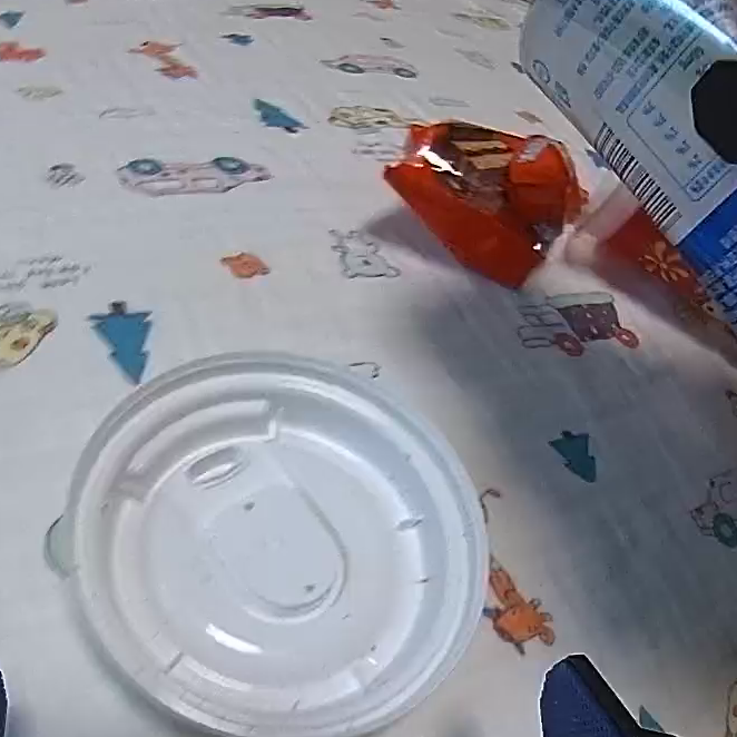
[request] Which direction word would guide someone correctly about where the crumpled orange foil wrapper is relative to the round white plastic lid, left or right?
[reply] right
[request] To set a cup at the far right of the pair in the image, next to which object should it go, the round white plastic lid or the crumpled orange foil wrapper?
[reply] the crumpled orange foil wrapper
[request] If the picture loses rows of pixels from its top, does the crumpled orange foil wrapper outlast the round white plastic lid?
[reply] no
